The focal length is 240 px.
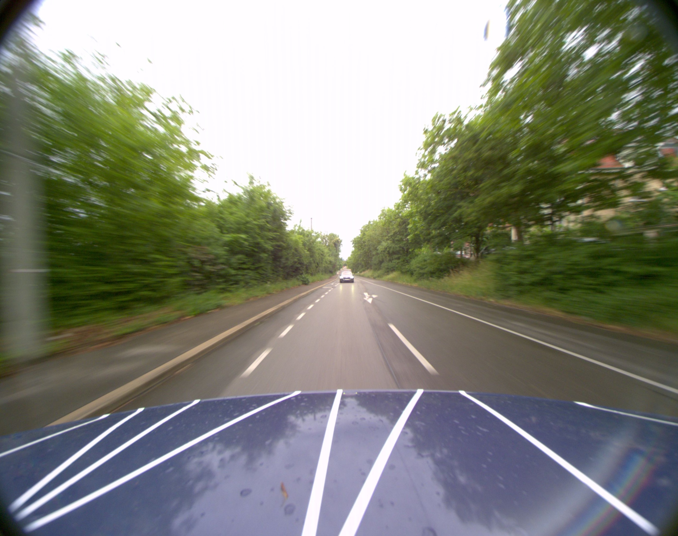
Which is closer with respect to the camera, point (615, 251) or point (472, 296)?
point (615, 251)

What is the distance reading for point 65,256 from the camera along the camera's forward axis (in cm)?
435

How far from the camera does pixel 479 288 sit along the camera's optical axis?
13267mm

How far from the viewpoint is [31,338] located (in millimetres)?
3551

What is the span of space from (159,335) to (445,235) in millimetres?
16381

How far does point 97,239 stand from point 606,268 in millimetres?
12919

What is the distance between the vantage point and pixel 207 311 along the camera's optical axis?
25.2 feet

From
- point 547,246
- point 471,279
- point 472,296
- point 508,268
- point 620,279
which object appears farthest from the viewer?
point 471,279

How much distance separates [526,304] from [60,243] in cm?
1363

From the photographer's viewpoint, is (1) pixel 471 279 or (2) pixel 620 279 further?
(1) pixel 471 279

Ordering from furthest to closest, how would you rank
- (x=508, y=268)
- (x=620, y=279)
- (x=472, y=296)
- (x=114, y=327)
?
(x=472, y=296) → (x=508, y=268) → (x=620, y=279) → (x=114, y=327)

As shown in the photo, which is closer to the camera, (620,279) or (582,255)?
(620,279)

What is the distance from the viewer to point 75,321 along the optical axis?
4556 mm

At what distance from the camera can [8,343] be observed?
3308 mm

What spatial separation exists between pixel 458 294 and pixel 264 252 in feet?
39.1

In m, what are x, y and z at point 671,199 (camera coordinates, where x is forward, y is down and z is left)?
(19.74, -5.85, -27.41)

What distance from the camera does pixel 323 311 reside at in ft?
31.1

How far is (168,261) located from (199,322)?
9.35 ft

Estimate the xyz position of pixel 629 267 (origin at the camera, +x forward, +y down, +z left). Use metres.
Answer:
(6.94, -0.08, -8.43)

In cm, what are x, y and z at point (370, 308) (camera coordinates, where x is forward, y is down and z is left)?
(998, 158, -125)

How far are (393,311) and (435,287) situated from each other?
10694mm

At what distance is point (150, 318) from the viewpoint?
6.31 meters

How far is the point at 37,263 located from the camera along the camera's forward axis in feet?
12.0
